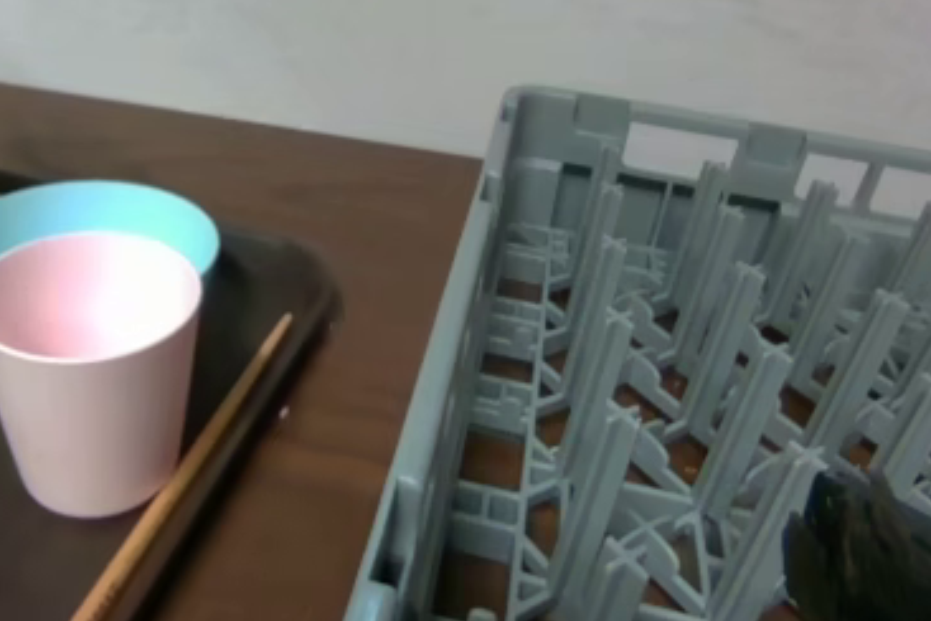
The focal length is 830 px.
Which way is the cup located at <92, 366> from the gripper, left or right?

left

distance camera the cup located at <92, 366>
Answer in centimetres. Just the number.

24

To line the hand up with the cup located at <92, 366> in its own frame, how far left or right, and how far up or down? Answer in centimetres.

left 8, down 6

